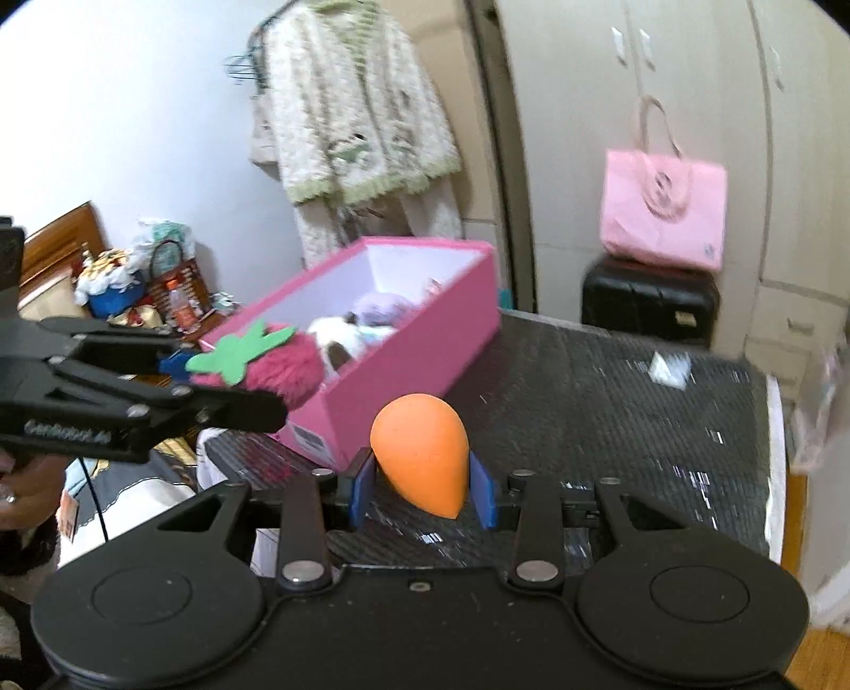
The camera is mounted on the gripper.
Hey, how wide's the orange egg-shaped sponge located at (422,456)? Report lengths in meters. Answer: About 0.033 m
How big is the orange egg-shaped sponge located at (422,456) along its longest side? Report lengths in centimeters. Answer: About 5.0 cm
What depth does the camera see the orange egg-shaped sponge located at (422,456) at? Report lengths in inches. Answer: About 5.3 in
